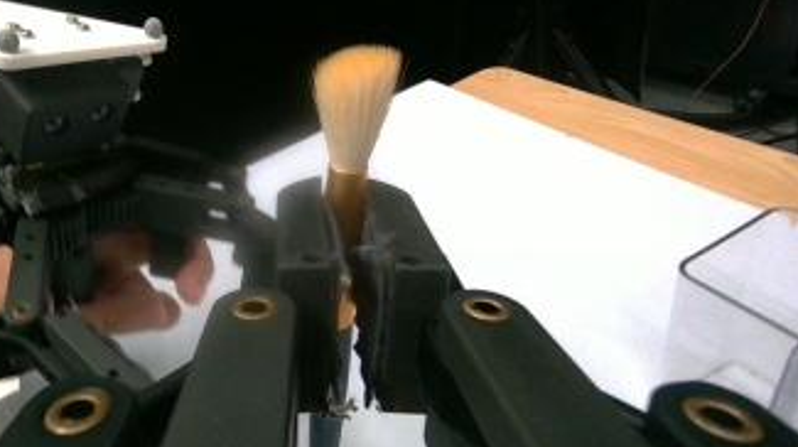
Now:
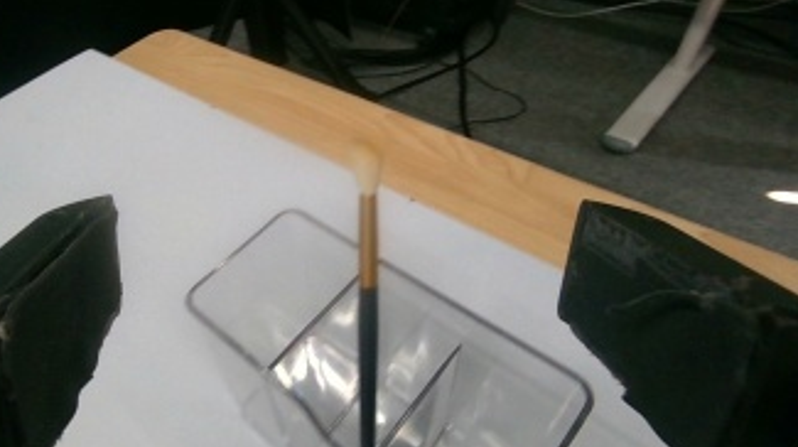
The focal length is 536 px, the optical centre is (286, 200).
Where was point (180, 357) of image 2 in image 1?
[573, 349]
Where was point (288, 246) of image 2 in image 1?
[781, 241]
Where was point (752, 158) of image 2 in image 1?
out of view
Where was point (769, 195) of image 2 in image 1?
out of view
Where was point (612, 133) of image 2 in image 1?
out of view
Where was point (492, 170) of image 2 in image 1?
out of view
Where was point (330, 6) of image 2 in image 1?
[625, 62]
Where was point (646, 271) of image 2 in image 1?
on the gripper
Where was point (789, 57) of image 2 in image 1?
out of view
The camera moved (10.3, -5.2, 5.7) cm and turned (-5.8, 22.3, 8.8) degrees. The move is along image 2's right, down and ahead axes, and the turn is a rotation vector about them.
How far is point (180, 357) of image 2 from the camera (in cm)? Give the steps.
In image 1: (573, 349)
Lens distortion: small
Corrected for the turn = (573, 349) rotated by (5.8, -22.3, -8.8) degrees = (351, 253)
Parallax in x = 351 - 180 = 171 px
Pixels from centre = 351 - 286 = 65 px
Depth = (focal length × move right - pixels from centre × move ahead) / parallax = (536 × 10.3 - 65 × 5.7) / 171 = (5520.8 - 370.5) / 171 = 5150.3 / 171 = 30.1 cm
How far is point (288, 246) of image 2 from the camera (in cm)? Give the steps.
In image 1: (781, 241)
Lens distortion: small
Corrected for the turn = (781, 241) rotated by (5.8, -22.3, -8.8) degrees = (484, 137)
Parallax in x = 484 - 288 = 196 px
Pixels from centre = 484 - 286 = 198 px
Depth = (focal length × move right - pixels from centre × move ahead) / parallax = (536 × 10.3 - 198 × 5.7) / 196 = (5520.8 - 1128.6) / 196 = 4392.2 / 196 = 22.4 cm
